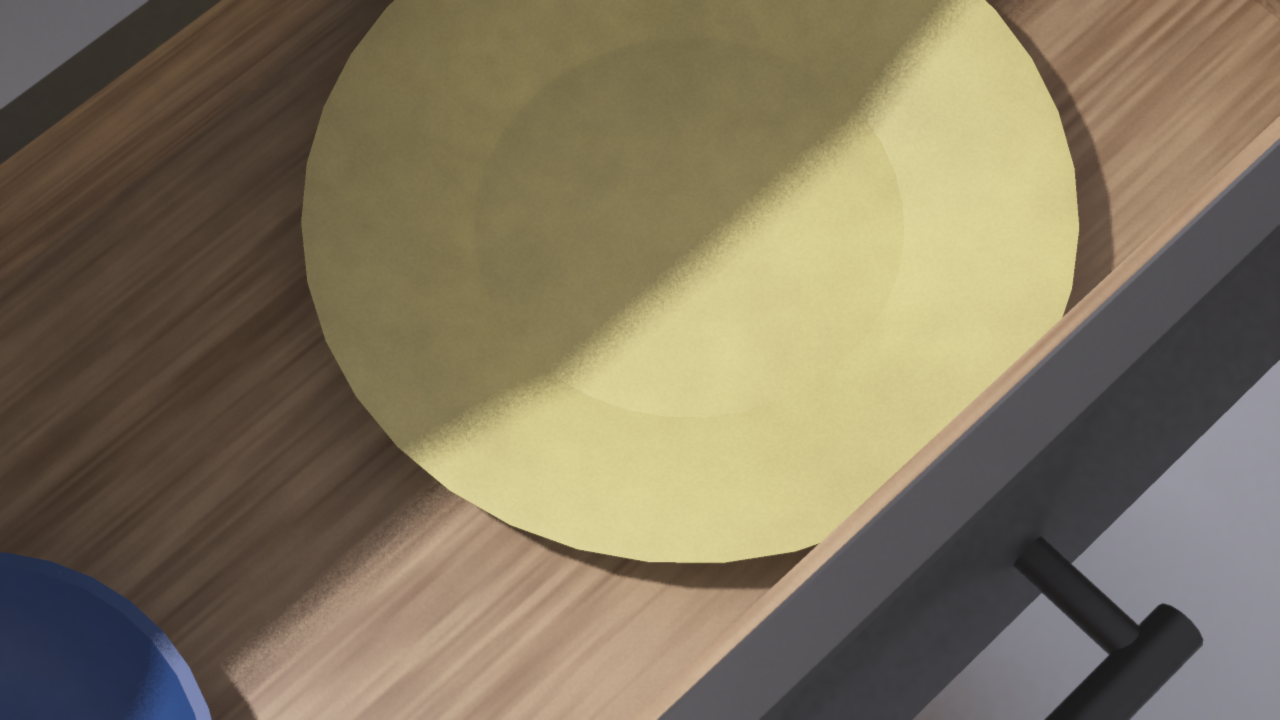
I'm checking: the plate at (683, 253) further than 110 centimetres from the camera?
A. No
B. Yes
Answer: A
From the camera, how far is pixel (980, 454)?
A. 48 centimetres
B. 34 centimetres
Answer: B
I'd like to know the distance between pixel (645, 284) and pixel (980, 454).
A. 17 centimetres
B. 71 centimetres
C. 35 centimetres
D. 143 centimetres
Answer: A
What depth would a depth sensor at the camera report for pixel (1146, 402)?
A. 19 centimetres
B. 13 centimetres
C. 38 centimetres
D. 27 centimetres
Answer: C
